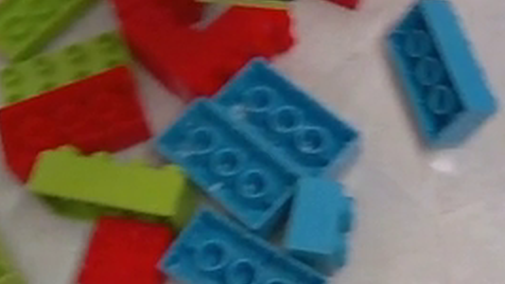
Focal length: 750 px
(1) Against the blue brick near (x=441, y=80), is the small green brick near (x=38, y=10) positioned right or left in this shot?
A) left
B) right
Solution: A
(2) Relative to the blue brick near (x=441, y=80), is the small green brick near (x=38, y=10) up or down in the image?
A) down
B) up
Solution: B
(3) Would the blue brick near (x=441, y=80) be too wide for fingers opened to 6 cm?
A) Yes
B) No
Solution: B
